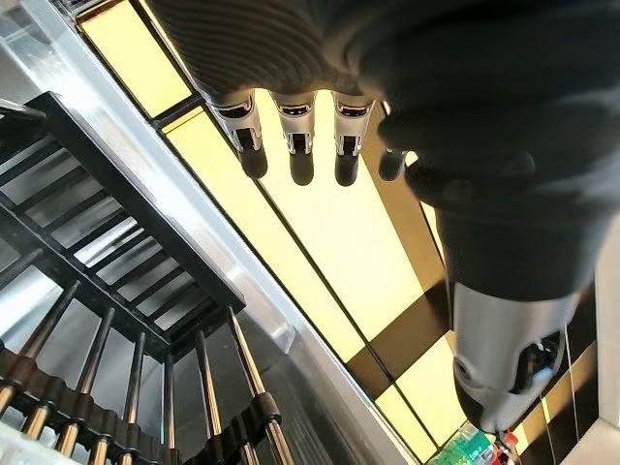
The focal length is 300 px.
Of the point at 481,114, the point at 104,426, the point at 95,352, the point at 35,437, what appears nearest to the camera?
the point at 481,114

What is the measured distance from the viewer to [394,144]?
0.070 metres

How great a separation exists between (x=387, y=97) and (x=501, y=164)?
2.6 cm

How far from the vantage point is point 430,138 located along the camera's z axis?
0.198ft

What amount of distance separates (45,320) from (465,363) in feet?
0.941

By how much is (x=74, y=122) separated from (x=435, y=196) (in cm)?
35.4

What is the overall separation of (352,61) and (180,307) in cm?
37.5

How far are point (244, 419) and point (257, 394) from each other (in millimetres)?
19

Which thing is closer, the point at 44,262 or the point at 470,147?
the point at 470,147

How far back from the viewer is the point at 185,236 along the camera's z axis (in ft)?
1.163

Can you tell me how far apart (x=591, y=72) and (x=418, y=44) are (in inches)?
1.02

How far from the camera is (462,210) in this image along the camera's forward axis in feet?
0.212

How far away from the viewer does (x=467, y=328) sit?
0.086m

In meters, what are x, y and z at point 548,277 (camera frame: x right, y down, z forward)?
(0.049, 0.006, 0.065)

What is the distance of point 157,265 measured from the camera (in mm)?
356

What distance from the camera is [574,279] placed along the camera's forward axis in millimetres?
64

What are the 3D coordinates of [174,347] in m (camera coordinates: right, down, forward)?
(-0.176, 0.121, 0.374)

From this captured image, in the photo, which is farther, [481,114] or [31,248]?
[31,248]

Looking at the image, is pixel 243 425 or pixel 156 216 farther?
pixel 156 216

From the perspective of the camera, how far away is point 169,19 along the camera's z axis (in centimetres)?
7.0

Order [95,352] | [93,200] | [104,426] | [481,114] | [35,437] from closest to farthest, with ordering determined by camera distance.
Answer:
[481,114] → [35,437] → [104,426] → [95,352] → [93,200]

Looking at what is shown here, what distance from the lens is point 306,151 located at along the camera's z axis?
6.71 inches

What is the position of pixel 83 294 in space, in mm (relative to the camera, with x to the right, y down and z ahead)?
(-243, 46, 314)
